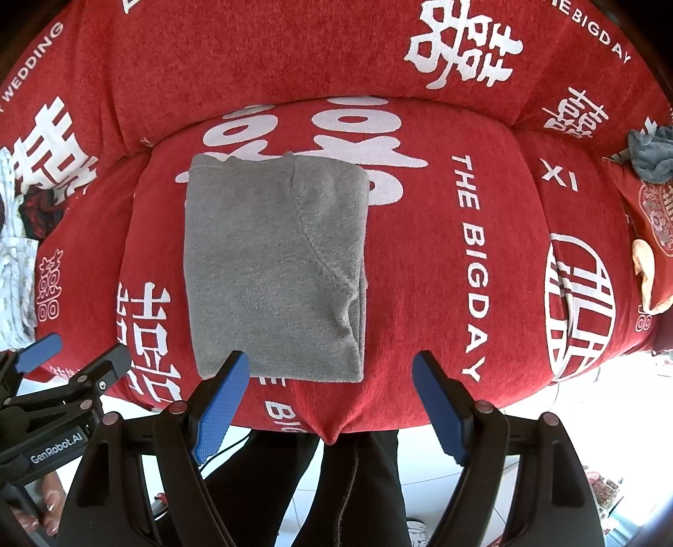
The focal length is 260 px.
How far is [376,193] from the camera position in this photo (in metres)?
0.331

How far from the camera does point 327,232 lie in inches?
10.70

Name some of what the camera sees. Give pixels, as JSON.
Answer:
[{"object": "blue-grey rag", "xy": [652, 154]}]

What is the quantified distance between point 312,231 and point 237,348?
154 mm

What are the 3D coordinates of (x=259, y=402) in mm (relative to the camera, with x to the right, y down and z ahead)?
(-99, 161, 325)

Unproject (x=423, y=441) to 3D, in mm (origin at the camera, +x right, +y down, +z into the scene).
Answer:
(391, 649, 901)

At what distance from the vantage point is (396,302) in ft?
1.013

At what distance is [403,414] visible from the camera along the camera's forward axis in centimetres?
32.1

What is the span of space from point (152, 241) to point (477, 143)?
0.576m

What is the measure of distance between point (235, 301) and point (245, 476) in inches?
11.98

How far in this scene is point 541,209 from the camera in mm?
339

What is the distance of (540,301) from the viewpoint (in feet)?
0.998

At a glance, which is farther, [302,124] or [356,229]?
[302,124]

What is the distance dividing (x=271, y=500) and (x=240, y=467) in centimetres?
8.7

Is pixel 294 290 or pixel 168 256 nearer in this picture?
pixel 294 290

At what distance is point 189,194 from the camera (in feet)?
0.963

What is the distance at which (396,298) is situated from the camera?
1.015ft
